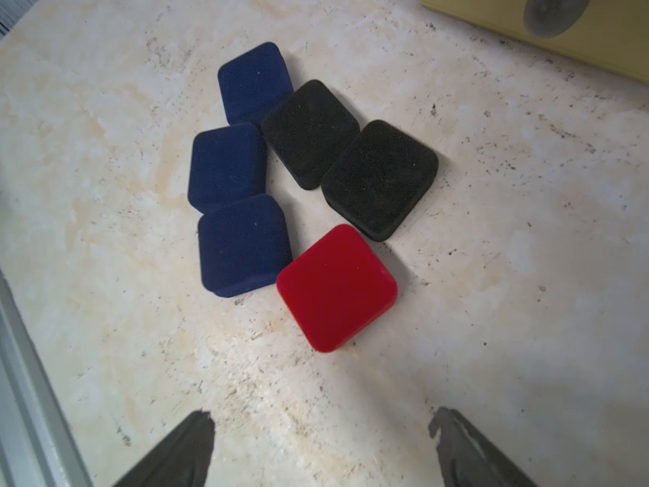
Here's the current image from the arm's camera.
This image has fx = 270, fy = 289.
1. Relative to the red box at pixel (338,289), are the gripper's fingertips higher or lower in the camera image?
Lower.
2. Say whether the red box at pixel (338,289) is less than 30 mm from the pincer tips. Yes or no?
No.
